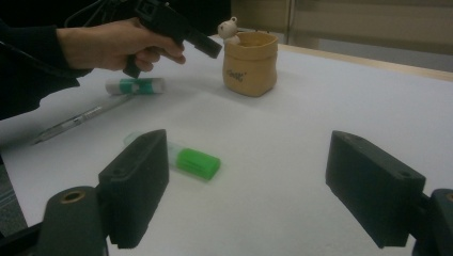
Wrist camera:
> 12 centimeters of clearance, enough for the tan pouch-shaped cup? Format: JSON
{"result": true}
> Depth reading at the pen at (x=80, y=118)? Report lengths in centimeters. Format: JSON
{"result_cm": 32.7}
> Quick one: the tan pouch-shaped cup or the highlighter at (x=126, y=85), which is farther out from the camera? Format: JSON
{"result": "highlighter"}
